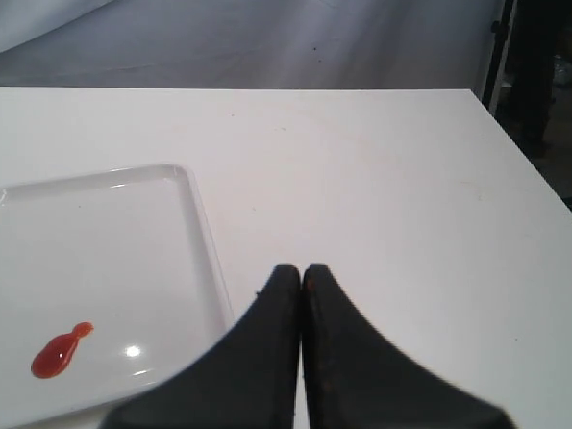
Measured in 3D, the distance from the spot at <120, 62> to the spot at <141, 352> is 101.3 cm.
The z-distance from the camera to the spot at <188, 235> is 41.4 cm.
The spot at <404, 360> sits 7.4 cm from the camera.
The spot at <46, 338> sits 32.8 cm from the camera.
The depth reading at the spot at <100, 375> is 30.8 cm.
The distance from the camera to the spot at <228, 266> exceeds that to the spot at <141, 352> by 6.6 cm.
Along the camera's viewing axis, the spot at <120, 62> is 116.6 cm out.
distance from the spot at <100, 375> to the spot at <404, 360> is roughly 28.2 cm
